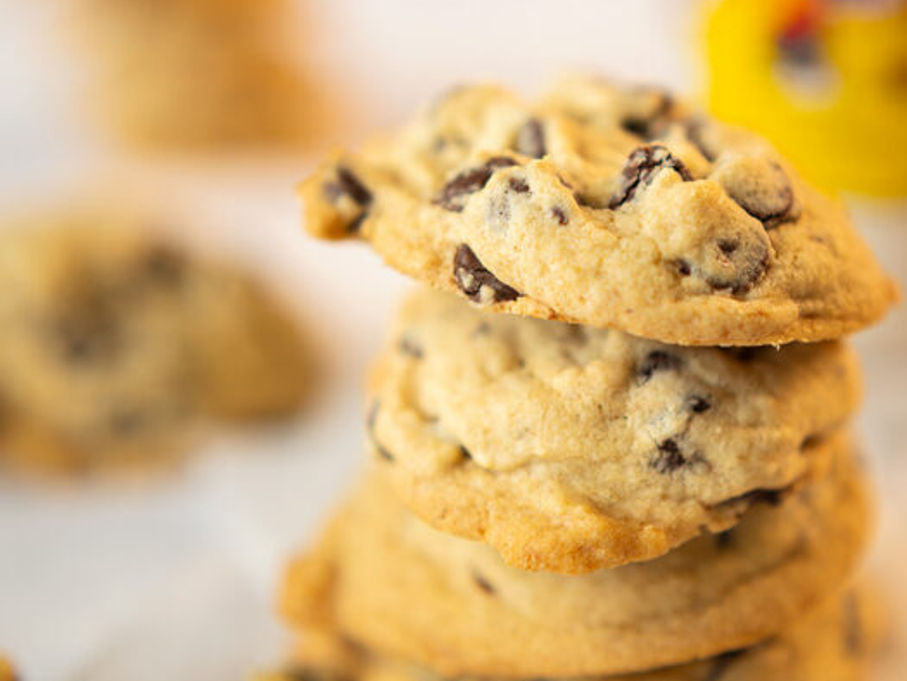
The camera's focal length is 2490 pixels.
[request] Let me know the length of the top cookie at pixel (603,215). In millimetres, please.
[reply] 61
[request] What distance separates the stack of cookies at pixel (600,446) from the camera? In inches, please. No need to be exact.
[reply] 10
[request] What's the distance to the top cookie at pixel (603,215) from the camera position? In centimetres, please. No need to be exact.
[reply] 26
